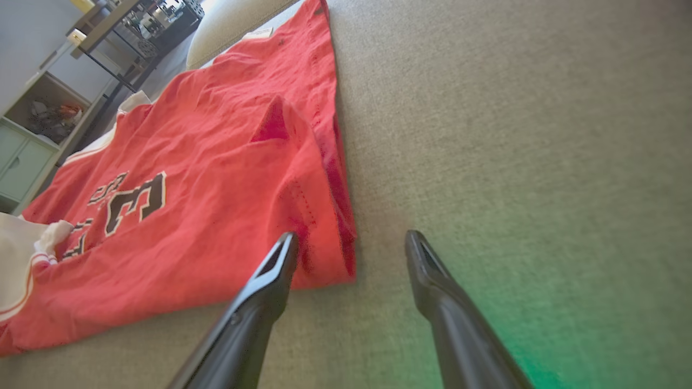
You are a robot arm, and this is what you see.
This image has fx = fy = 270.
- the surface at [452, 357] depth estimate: 6cm
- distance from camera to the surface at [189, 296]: 12cm
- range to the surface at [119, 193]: 22cm
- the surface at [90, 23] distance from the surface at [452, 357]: 337cm
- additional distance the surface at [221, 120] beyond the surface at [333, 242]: 8cm
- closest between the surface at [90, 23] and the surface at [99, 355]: the surface at [99, 355]
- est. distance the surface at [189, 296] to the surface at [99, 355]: 11cm
